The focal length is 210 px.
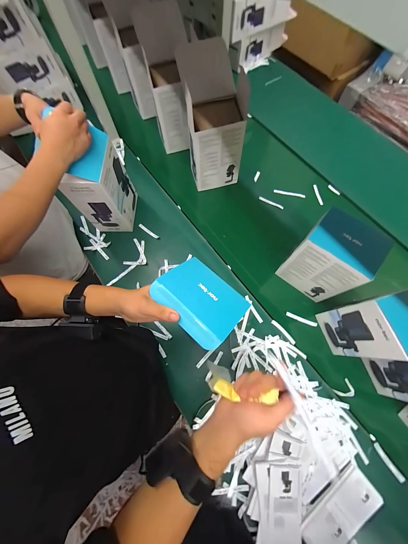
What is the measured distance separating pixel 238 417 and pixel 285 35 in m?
1.60

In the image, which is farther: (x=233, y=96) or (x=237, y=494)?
(x=233, y=96)

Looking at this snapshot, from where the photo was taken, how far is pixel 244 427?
28.3cm

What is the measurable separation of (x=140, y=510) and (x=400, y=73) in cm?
179.6

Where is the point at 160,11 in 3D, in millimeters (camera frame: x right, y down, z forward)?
(-132, -793, 647)

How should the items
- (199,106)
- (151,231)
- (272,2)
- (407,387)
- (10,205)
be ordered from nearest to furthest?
(10,205), (407,387), (199,106), (151,231), (272,2)

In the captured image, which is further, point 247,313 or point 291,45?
point 291,45

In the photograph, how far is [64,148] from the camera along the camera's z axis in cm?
42.9

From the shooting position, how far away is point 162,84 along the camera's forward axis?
2.123 ft

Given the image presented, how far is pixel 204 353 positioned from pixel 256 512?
34.7 cm

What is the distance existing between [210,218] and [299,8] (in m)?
0.99

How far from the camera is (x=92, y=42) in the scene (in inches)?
36.23

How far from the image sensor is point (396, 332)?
15.54 inches

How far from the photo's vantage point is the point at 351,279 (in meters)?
0.46

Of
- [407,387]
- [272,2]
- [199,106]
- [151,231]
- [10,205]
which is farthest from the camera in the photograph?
[272,2]

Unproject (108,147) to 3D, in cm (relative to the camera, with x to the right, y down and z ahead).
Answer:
(-24.7, -32.1, 54.7)

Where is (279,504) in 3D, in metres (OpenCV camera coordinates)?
(0.166, 0.512, 0.469)

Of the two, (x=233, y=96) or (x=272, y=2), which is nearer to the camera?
(x=233, y=96)

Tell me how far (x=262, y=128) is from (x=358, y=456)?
1141 mm

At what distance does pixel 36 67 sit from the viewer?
722 millimetres

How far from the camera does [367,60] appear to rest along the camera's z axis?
1.16 meters

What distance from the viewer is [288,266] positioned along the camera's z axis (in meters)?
0.59

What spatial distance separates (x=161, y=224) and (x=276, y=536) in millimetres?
849
